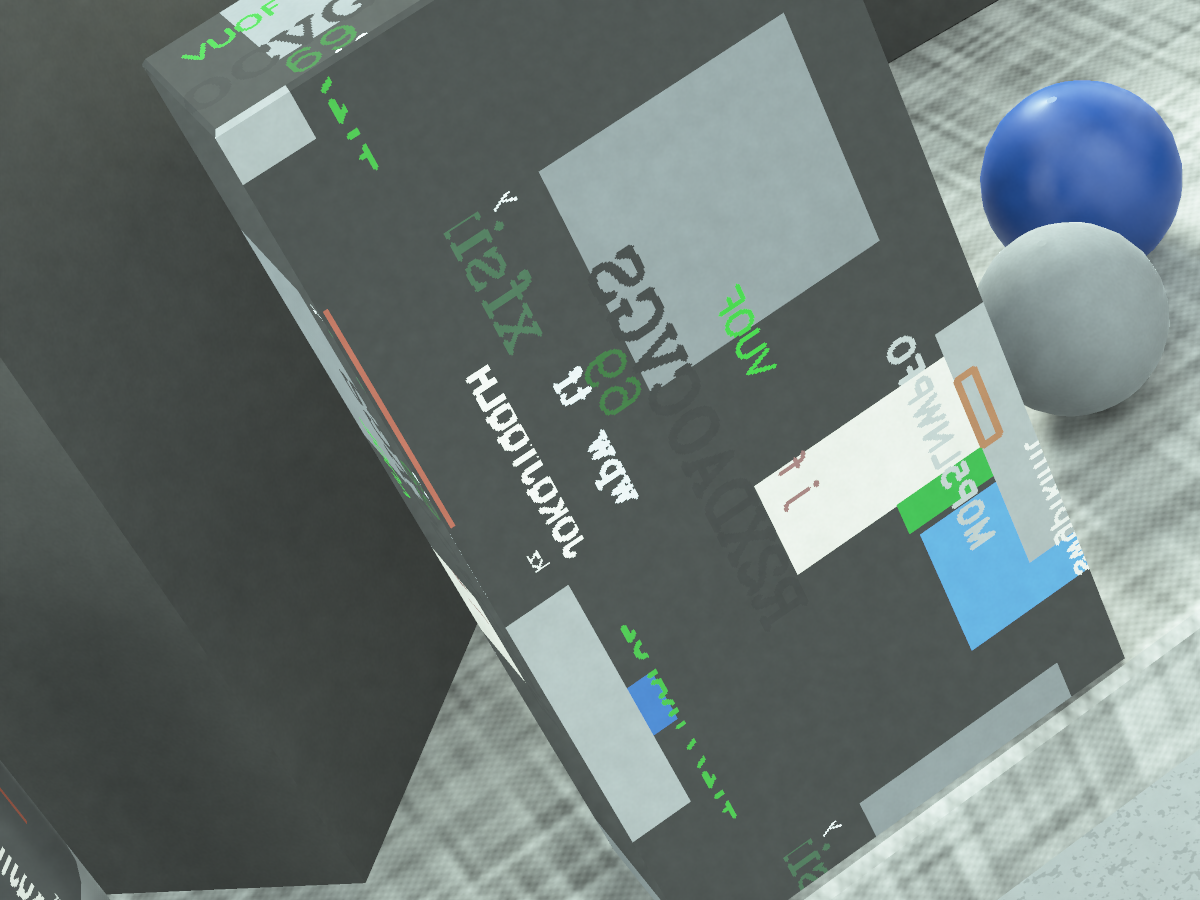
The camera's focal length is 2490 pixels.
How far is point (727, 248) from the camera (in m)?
0.39
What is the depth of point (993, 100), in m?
0.63
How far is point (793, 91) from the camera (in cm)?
38.1
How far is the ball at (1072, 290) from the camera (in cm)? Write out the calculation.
Physical size ~ 3.9 cm
Opposite edges: (1046, 225), (1117, 403)
Size in pixels = sqrt((1117 - 1046)**2 + (403 - 225)**2) = 192 px
Depth = focal length * physical size / size in pixels = 2490 * 3.9 / 192 = 50.6 cm
